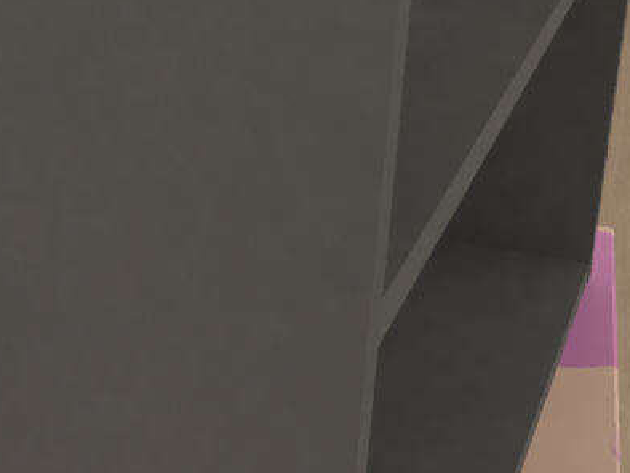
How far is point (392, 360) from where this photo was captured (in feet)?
2.599

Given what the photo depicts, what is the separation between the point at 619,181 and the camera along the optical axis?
9.614 feet

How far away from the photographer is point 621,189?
289.9 centimetres

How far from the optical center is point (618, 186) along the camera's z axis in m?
2.911

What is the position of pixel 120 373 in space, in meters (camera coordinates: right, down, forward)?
(-0.041, 0.029, 0.385)

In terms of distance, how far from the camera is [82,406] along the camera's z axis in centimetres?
39.1

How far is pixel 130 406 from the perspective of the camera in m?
0.387

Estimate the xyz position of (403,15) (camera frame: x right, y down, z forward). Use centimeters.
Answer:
(1.7, -4.2, 34.5)

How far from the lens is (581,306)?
0.882 meters

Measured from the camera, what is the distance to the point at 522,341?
0.818m

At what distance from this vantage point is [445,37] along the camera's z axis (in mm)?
546
